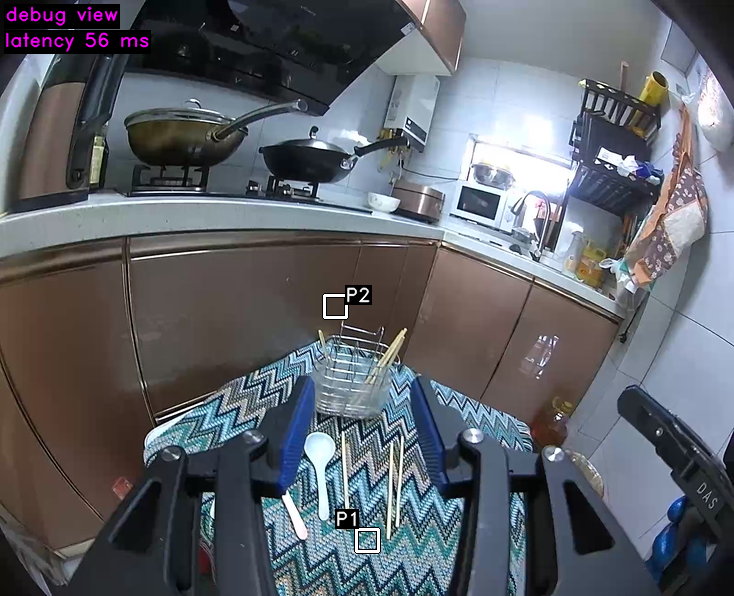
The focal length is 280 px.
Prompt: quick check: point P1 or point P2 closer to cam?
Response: point P1

